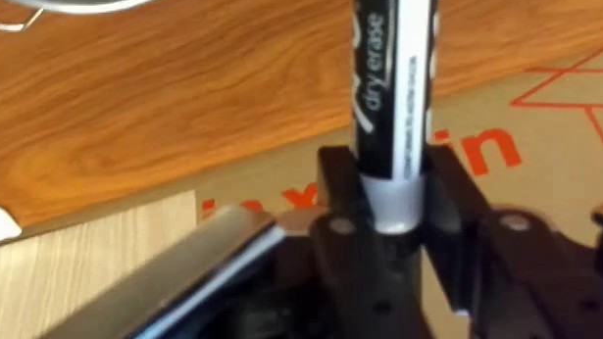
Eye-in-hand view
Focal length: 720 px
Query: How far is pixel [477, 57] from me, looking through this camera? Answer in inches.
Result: About 13 in from the camera.
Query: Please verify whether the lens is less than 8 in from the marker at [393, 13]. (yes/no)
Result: yes
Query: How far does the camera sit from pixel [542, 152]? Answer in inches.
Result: Roughly 12 in from the viewpoint.
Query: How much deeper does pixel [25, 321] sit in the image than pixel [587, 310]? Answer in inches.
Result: Pixel [25, 321] sits 11 in further back.
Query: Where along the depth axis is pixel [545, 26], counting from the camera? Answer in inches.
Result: It's about 13 in away.
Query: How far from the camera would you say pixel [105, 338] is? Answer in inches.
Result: I'd say 4 in.
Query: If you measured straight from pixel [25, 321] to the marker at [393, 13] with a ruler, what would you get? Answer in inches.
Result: Estimated: 12 in.
